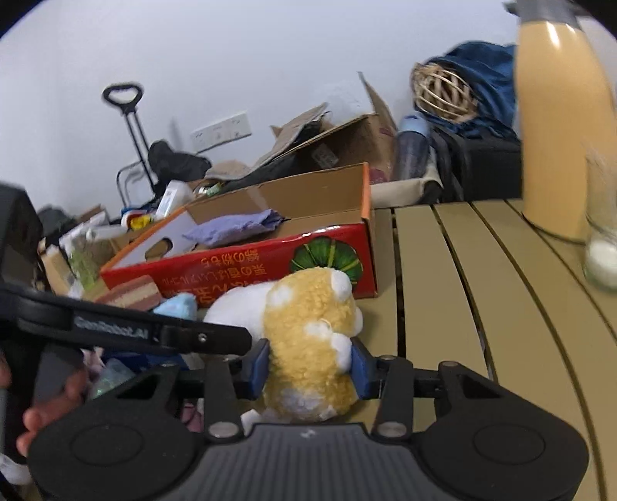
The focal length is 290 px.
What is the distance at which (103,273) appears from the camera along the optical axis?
0.285m

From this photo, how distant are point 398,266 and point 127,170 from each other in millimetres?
1330

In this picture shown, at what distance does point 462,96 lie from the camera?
55.6 centimetres

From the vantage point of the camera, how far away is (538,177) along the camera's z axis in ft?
0.744

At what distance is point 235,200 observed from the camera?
44.3cm

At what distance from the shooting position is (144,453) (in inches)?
1.68

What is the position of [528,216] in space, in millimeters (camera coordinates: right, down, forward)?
(264, -76, 265)

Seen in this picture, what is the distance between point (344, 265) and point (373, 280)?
29 mm

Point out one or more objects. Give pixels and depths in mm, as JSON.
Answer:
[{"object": "slatted table", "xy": [462, 289], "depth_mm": 212}]

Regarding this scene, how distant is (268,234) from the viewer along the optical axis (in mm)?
406

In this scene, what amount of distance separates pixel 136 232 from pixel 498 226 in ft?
1.927

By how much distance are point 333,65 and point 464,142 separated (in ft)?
2.065

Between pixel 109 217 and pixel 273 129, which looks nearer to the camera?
pixel 273 129

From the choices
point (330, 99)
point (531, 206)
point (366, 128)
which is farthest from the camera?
point (330, 99)

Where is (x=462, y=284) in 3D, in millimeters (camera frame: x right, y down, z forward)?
(129, 5, 217)

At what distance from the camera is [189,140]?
0.967m

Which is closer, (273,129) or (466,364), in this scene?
(466,364)

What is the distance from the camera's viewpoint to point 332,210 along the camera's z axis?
0.419 metres
